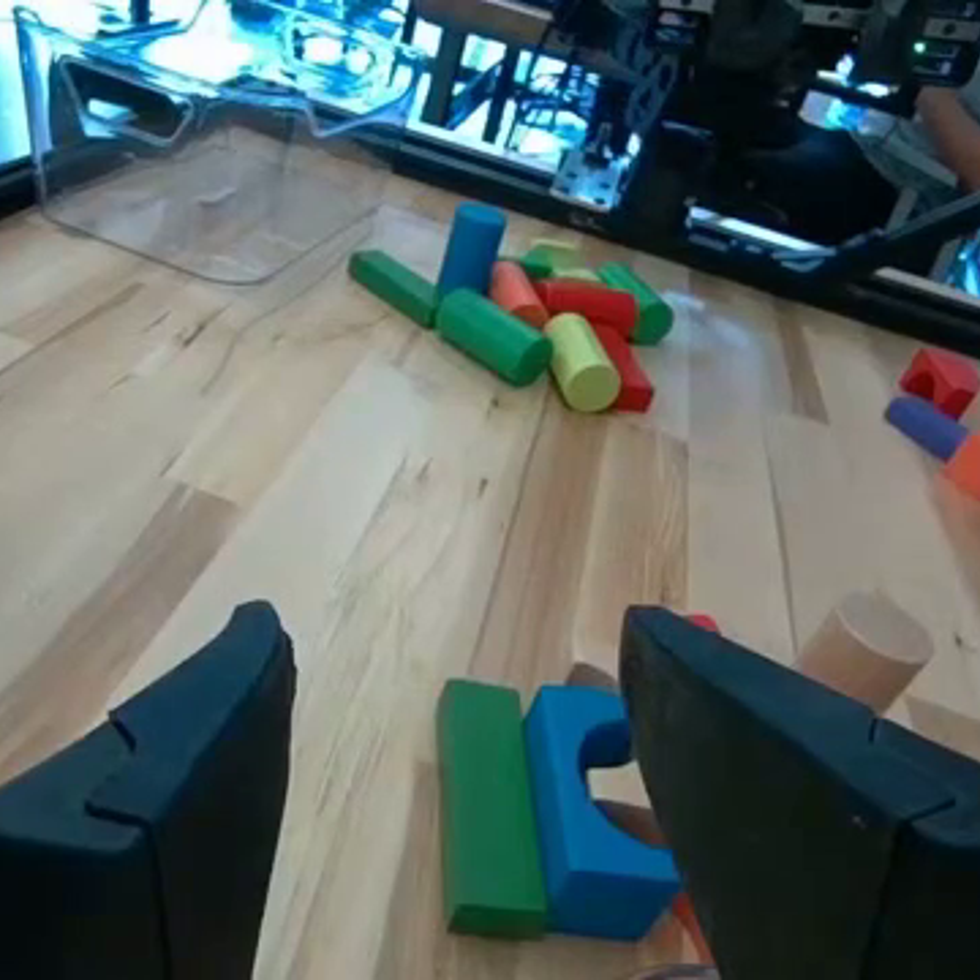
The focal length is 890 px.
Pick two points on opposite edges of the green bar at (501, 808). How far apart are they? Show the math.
Real span ≈ 2.5 cm
Endpoints: (443, 812), (533, 807)
Apparent span = √((533 − 443)² + (812 − 807)²) = 90 px
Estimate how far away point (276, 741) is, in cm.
9.1
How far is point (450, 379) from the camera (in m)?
0.466
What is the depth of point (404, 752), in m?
0.269
